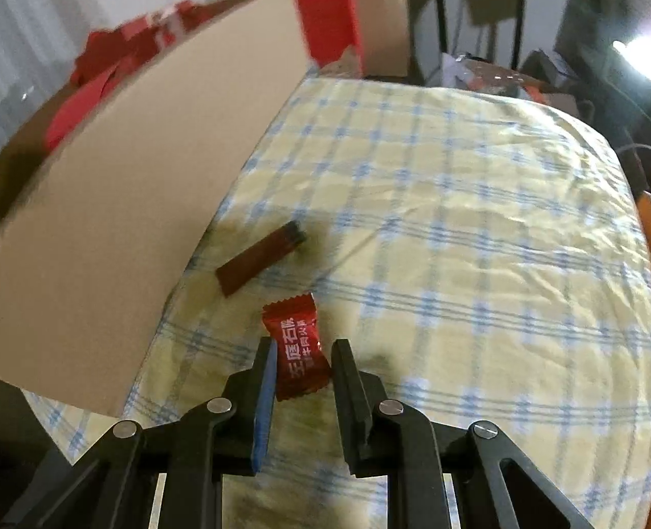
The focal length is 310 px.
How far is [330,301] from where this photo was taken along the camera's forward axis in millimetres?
164

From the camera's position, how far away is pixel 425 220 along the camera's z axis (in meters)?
0.184

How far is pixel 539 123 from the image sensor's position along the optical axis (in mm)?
227

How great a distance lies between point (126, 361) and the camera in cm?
14.2

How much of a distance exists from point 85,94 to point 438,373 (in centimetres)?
25.5

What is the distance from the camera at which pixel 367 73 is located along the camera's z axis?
0.634 m

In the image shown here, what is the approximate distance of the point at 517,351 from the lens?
135mm

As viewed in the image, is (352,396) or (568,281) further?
(568,281)

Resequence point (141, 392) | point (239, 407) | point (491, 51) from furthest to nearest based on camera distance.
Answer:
point (491, 51)
point (141, 392)
point (239, 407)

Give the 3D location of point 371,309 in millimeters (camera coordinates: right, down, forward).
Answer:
(24, 23, 160)

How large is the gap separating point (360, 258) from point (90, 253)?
140mm

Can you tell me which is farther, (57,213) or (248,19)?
(248,19)

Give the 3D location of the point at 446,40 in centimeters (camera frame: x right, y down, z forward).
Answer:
(33.8, -60.1, 64.3)

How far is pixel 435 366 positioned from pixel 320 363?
0.189 feet

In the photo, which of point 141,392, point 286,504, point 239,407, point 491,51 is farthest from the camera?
point 491,51

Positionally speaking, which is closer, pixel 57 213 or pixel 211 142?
pixel 57 213

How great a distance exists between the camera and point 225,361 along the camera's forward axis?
15.2 centimetres

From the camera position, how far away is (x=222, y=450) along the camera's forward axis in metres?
0.065

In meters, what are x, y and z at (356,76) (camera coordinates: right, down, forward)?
(0.070, -0.393, 0.573)

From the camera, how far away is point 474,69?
54.0 cm

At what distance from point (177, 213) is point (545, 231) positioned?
0.231 m

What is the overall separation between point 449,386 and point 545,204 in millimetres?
146

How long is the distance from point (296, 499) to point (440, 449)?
0.274 feet
